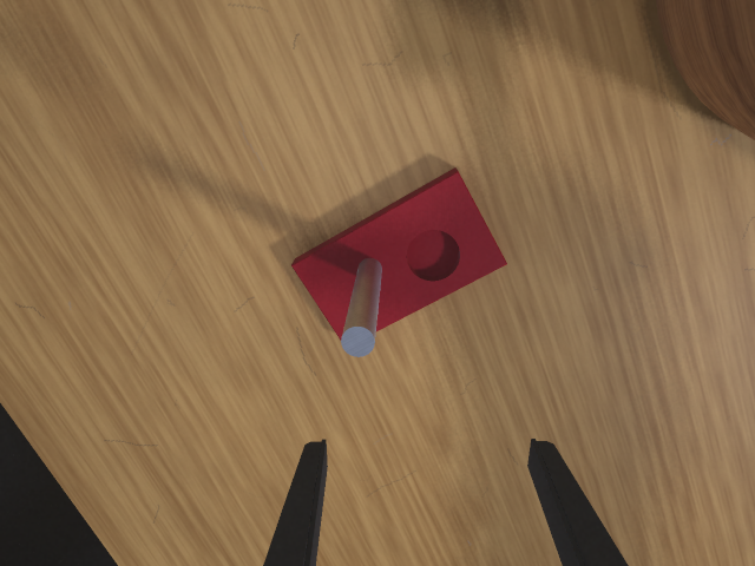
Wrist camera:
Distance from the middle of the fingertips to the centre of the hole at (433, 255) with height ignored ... 0.010 m
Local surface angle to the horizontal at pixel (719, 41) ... 80°
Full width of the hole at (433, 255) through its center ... 0.022 m
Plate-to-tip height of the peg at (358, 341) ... 0.069 m
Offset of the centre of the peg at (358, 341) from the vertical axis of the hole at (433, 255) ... 0.027 m
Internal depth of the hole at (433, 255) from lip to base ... 0.006 m
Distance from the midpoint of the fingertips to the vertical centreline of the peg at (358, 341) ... 0.018 m
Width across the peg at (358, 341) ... 0.010 m
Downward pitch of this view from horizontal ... 70°
